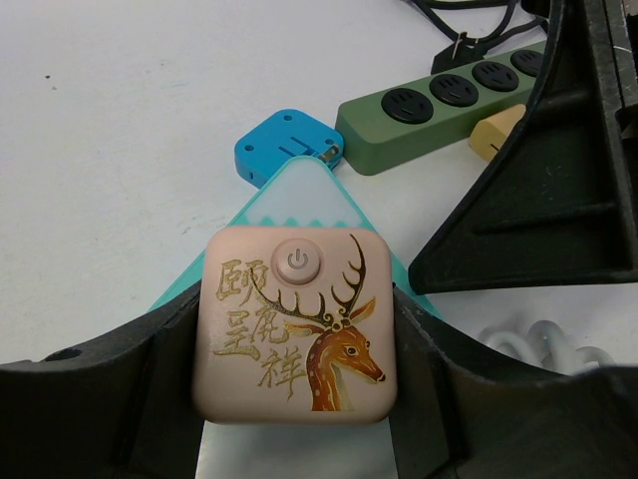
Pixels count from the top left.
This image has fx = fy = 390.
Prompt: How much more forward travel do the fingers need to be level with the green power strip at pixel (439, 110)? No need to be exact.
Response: 0.16 meters

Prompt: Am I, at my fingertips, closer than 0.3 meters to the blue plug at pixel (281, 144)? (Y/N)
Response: Y

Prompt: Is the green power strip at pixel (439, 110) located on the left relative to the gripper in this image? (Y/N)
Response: N

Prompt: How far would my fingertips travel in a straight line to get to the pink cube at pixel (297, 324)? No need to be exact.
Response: 0.04 meters

